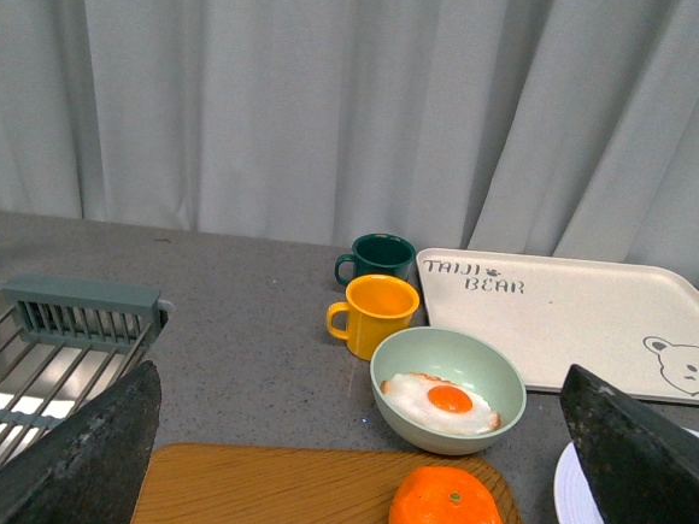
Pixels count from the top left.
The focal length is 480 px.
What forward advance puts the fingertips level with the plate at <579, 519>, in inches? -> 5.4
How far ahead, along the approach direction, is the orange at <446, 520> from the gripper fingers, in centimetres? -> 10.7
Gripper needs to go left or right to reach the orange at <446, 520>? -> right
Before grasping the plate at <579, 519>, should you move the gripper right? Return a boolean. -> true
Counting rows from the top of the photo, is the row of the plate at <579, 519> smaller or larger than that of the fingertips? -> larger
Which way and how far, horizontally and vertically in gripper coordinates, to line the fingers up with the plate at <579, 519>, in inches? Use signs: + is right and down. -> [7.2, 9.8]
